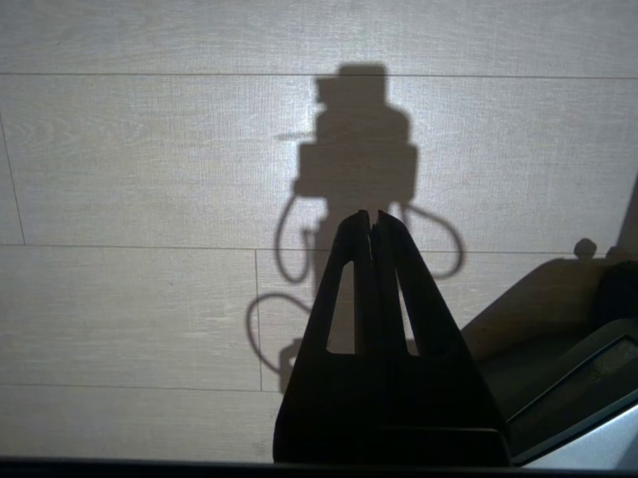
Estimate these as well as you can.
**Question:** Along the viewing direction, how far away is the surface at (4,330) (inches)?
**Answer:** 22.7 in, roughly.

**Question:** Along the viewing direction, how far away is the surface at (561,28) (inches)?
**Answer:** 17.4 in, roughly.

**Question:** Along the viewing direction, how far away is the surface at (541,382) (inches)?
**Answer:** 14.2 in, roughly.

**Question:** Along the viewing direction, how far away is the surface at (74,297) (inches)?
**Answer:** 21.9 in, roughly.

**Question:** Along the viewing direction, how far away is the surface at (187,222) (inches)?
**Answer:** 20.4 in, roughly.

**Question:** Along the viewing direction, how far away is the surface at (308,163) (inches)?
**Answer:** 19.4 in, roughly.

